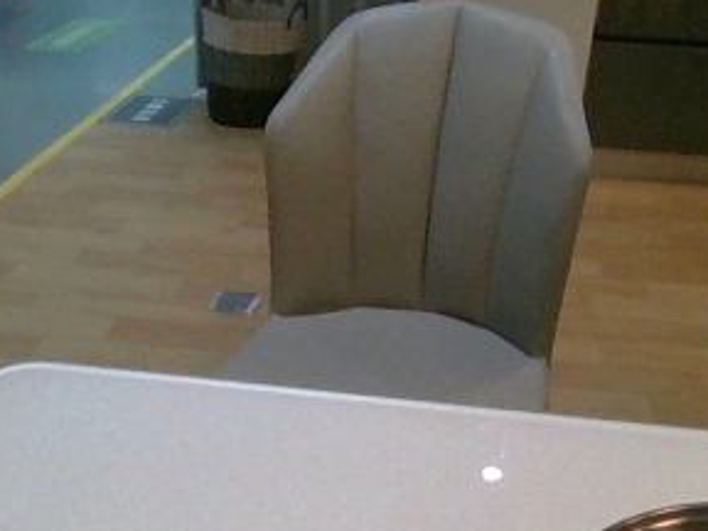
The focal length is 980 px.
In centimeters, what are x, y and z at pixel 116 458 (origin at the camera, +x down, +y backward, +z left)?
(14.3, -71.5, 17.6)

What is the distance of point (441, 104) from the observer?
1.521m

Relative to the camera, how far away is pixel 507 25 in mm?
1457

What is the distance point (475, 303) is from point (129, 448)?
92.5 centimetres

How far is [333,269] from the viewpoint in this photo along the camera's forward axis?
1591mm

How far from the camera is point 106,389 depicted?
797 mm

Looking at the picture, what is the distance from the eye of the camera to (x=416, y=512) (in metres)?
0.673

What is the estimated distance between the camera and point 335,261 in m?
1.591

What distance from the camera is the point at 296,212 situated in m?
1.527

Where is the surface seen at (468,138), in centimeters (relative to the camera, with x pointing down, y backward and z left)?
(-18.6, -150.8, -17.1)

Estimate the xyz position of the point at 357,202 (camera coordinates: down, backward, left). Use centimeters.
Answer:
(-9.6, -157.4, -0.6)

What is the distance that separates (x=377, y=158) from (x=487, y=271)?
245 mm

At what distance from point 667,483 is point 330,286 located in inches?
36.75

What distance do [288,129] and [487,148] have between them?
0.296 meters

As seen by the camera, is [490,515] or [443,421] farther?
[443,421]

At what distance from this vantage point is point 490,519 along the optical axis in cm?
66.8

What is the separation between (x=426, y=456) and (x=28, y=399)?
323mm

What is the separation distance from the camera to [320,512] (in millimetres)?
670

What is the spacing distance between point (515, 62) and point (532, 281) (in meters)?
0.313
